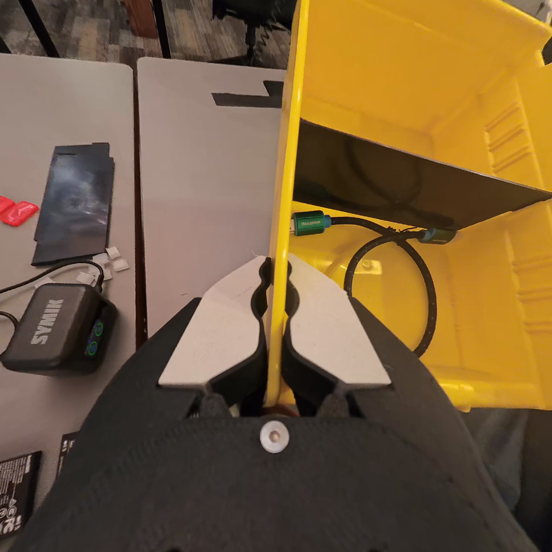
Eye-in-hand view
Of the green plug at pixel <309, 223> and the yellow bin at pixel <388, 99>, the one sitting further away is the yellow bin.
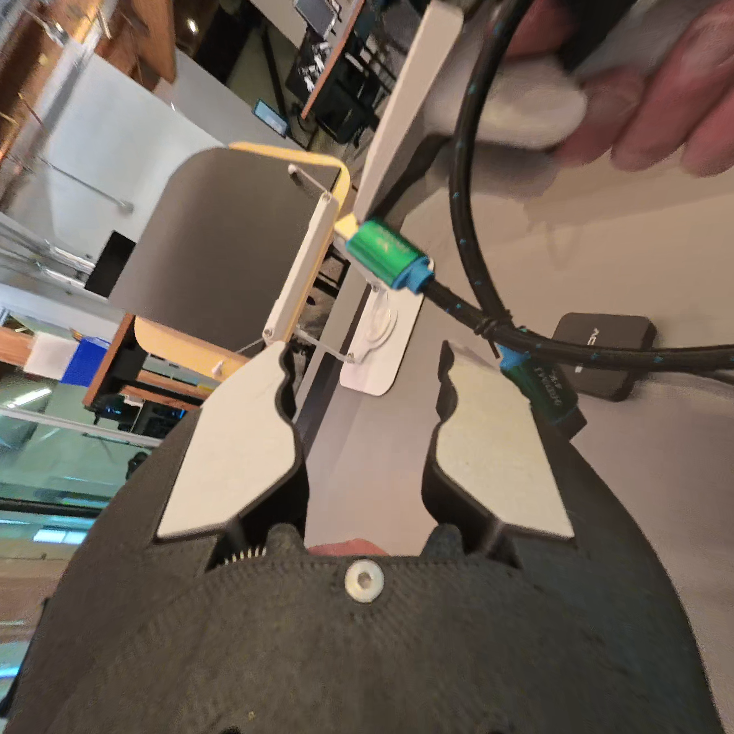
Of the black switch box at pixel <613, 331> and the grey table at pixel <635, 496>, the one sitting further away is the black switch box.
